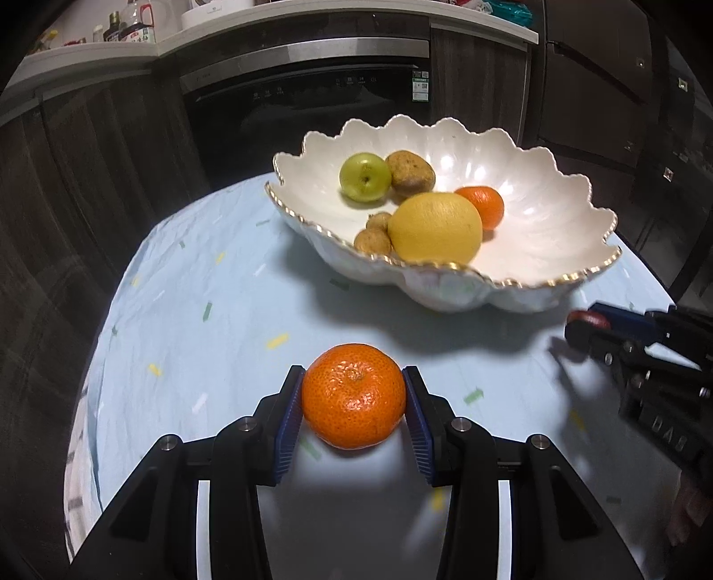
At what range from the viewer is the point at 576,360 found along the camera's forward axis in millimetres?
135

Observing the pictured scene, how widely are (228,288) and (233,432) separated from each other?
0.150m

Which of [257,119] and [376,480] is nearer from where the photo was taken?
[376,480]

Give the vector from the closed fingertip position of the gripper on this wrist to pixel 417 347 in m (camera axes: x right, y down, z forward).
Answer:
(0.038, -0.009, 0.026)

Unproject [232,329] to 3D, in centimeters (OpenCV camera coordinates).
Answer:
(-8.1, 1.8, 17.0)

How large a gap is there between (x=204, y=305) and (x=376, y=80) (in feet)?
2.055

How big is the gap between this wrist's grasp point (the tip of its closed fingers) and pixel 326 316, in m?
0.054

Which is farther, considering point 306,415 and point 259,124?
point 259,124

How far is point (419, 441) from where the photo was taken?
3.08 inches

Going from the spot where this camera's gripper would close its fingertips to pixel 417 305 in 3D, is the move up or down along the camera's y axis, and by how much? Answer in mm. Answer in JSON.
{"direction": "up", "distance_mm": 33}

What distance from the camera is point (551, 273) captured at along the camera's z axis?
166 mm

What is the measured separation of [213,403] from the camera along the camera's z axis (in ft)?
0.444

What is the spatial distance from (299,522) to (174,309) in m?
0.175

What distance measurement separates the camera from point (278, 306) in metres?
0.182

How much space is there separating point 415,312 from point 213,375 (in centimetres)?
13.4

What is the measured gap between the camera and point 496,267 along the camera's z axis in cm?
18.6

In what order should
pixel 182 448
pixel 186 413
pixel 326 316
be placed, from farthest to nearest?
pixel 326 316 → pixel 186 413 → pixel 182 448

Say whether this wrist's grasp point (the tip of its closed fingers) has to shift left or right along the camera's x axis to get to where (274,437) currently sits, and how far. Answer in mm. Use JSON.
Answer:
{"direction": "left", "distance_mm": 22}

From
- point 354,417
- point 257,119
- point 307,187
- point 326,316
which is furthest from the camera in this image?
point 257,119

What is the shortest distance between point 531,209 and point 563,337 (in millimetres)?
148

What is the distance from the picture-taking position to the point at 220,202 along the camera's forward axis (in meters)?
0.295

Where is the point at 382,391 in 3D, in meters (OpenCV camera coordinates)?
(0.010, 0.032, 0.095)

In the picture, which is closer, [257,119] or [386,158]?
[386,158]

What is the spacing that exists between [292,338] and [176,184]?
1.911 feet

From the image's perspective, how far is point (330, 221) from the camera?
0.219 metres

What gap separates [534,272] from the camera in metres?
0.175

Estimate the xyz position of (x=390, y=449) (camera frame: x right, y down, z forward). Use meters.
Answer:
(0.018, 0.071, 0.119)
